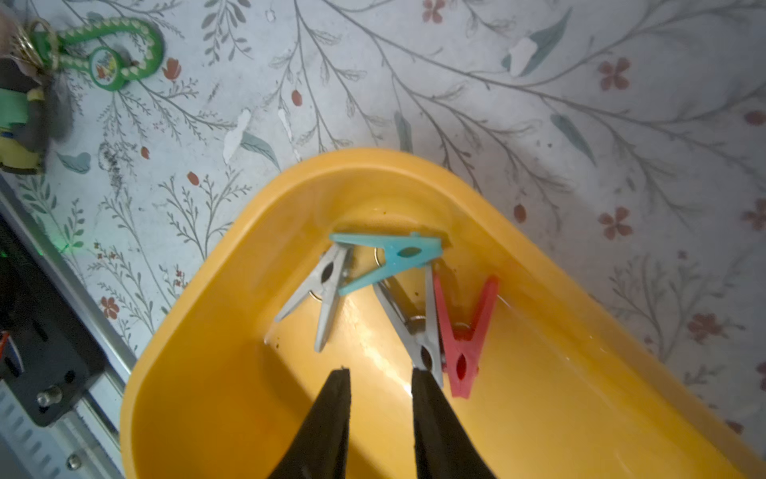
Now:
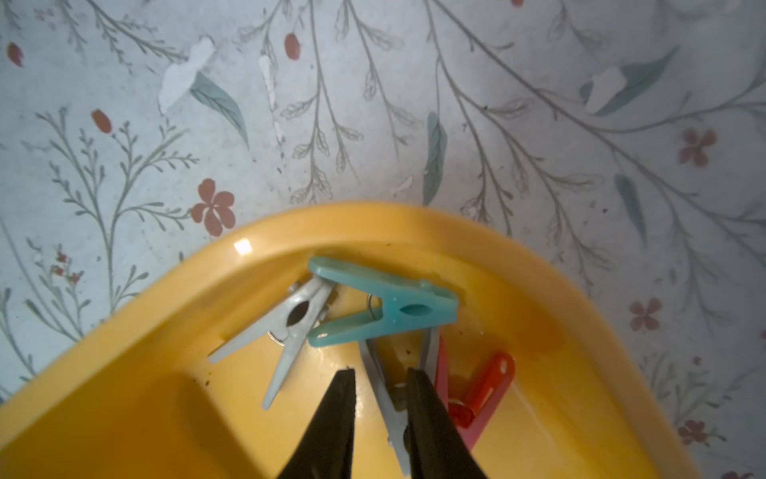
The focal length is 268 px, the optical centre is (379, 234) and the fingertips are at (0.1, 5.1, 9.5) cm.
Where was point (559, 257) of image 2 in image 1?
[522, 192]
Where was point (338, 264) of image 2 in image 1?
[350, 232]
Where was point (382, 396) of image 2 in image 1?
[399, 329]
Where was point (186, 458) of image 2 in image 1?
[270, 404]
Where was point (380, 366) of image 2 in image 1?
[397, 306]
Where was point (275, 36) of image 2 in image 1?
[285, 95]
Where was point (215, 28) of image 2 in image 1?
[249, 102]
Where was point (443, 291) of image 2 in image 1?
[429, 236]
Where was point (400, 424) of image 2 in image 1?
[416, 346]
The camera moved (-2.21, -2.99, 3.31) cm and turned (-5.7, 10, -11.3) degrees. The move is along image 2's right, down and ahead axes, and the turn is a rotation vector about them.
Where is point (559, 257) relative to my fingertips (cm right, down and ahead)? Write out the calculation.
In image 1: (522, 192)
Lens distortion: small
With the camera's turn undone = (522, 192) rotated by (5.7, -10, 11.3) degrees = (476, 191)
Disparity in x = 476 − 559 = -83 px
Pixels from centre = 476 − 379 = 97 px
Depth = (focal length × move right − pixels from centre × move ahead) / disparity = (268 × (-2.21) − 97 × 3.31) / (-83) = (-592.28 − 321.07) / (-83) = -913.35 / (-83) = 11.0 cm
Right of the camera = (x − centre x) × depth / focal length = (559 − 379) × 11.0 / 268 = 7.4 cm
Down from the camera = (y − centre y) × depth / focal length = (257 − 234) × 11.0 / 268 = 0.9 cm
Offset = (right, down, depth) − fingertips = (7.4, 0.9, 11.0) − (0.1, 5.1, 9.5) = (7.3, -4.2, 1.5) cm
If I closed now, would that point be between the fingertips? no
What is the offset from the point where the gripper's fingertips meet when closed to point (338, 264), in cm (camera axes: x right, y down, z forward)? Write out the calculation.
In image 1: (350, 232)
Lens distortion: small
With the camera's turn undone = (350, 232) rotated by (5.7, -10, 11.3) degrees = (305, 194)
Disparity in y = 194 − 264 = -70 px
Pixels from centre = 194 − 234 = -40 px
Depth = (focal length × move down − pixels from centre × move ahead) / disparity = (268 × (-2.99) − (-40) × 3.31) / (-70) = (-801.32 − (-132.4)) / (-70) = -668.92 / (-70) = 9.6 cm
Right of the camera = (x − centre x) × depth / focal length = (338 − 379) × 9.6 / 268 = -1.5 cm
Down from the camera = (y − centre y) × depth / focal length = (264 − 234) × 9.6 / 268 = 1.1 cm
Offset = (right, down, depth) − fingertips = (-1.5, 1.1, 9.6) − (0.1, 5.1, 9.5) = (-1.6, -4.0, 0.1) cm
If I closed now, would that point be between the fingertips? no
